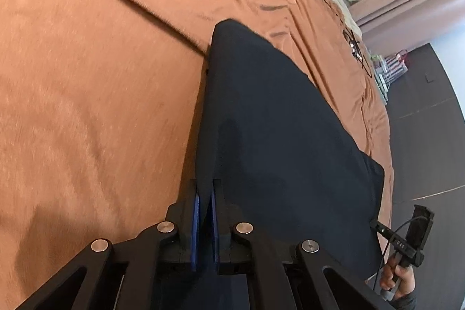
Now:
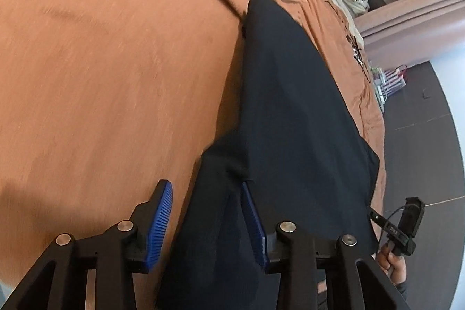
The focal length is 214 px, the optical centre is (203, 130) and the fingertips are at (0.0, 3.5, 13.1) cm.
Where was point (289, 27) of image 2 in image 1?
[263, 54]
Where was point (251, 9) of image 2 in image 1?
[216, 41]
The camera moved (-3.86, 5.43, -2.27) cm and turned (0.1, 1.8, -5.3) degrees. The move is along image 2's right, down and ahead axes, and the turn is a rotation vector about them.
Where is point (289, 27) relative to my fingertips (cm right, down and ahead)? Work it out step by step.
Same point in image 1: (263, 54)
Lens distortion: too large to triangulate
Depth by eye ≈ 19.8 cm
Right of the camera ≈ 9.3 cm
Down from the camera ≈ -11.0 cm
Offset = (right, down, depth) - fingertips = (9.3, -11.0, 19.8) - (0.0, 3.5, 13.1) = (9.3, -14.5, 6.7) cm
Is that point where the fingertips would close? no
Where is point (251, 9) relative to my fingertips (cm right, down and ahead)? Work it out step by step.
Same point in image 1: (216, 41)
Lens distortion: too large to triangulate
Depth by eye ≈ 17.9 cm
Right of the camera ≈ 4.7 cm
Down from the camera ≈ -11.7 cm
Offset = (right, down, depth) - fingertips = (4.7, -11.7, 17.9) - (0.0, 3.5, 13.1) = (4.7, -15.2, 4.8) cm
Is that point where the fingertips would close? no
